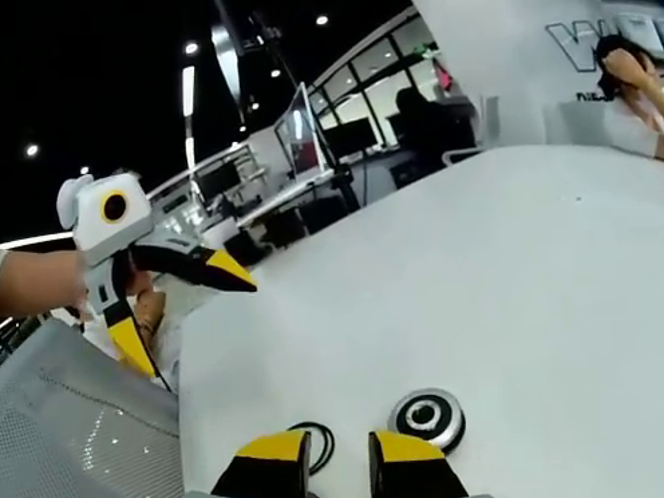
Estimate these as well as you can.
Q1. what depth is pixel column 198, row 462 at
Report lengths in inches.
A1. roughly 6.4 inches

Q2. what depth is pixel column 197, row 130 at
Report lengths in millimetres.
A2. roughly 3788 millimetres

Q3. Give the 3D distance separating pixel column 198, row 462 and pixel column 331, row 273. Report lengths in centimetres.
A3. roughly 29.6 centimetres

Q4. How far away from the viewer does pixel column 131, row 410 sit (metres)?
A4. roughly 0.197 metres

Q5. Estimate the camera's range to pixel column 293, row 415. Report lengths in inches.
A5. roughly 7.2 inches

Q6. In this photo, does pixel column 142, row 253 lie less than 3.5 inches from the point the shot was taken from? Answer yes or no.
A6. no

